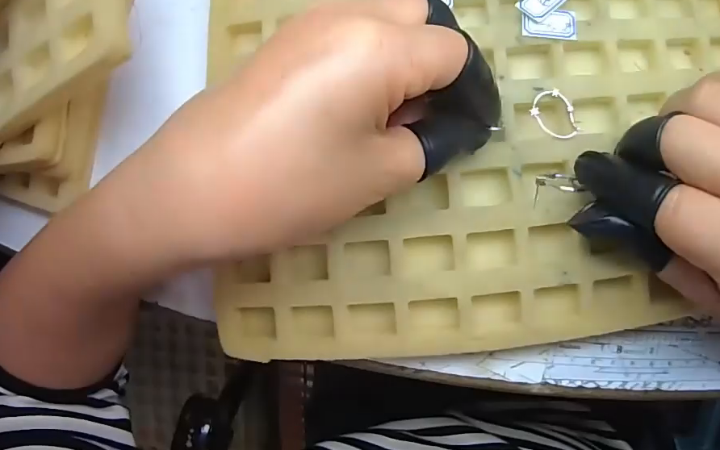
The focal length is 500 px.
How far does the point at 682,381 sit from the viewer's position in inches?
7.56

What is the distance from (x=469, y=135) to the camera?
175 mm

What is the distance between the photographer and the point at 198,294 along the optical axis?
0.231 metres

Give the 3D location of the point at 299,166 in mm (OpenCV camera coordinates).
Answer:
(-16, -15, 127)

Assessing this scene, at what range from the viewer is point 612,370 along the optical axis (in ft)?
0.651

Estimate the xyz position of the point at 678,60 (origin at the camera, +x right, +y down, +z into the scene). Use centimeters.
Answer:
(14.6, -7.2, 18.4)

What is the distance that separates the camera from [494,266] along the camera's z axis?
0.633 ft

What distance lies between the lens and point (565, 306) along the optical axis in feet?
0.616

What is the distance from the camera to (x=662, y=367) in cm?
19.4

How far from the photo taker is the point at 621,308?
0.597 ft

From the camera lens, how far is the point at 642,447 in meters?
0.470
